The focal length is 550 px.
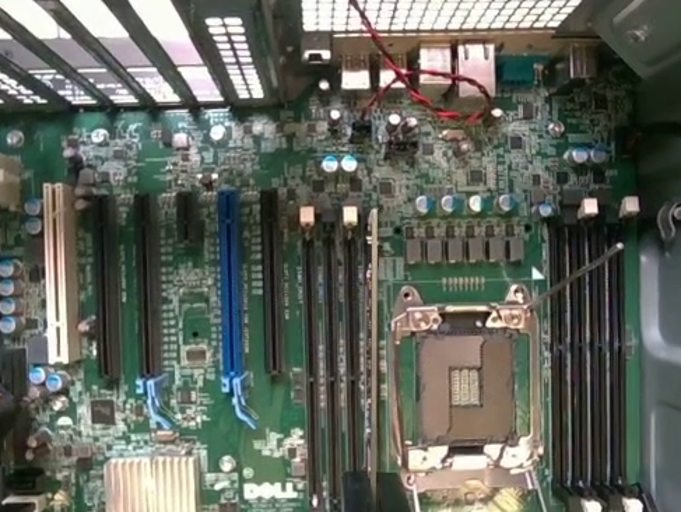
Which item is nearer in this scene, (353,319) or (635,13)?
(635,13)

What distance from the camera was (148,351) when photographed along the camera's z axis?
264 mm

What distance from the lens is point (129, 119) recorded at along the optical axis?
0.904ft

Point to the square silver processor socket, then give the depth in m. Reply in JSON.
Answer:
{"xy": [469, 386], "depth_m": 0.277}

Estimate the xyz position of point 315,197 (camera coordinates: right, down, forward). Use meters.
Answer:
(-0.013, -0.029, 0.278)

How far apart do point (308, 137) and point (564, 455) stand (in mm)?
207

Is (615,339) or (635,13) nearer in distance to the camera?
(635,13)

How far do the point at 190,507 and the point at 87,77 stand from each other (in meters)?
0.20

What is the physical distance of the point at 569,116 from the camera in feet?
0.94

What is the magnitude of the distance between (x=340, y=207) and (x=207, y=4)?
0.12 metres

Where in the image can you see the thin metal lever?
[592,265]

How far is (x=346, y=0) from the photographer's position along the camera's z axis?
21.6 cm

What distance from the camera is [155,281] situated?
271mm

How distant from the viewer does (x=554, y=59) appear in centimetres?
27.4

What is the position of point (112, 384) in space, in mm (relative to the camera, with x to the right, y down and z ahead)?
(-114, 64, 270)

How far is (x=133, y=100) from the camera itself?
26.5cm

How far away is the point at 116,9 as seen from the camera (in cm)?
17.6

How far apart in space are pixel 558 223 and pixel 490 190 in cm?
3.7
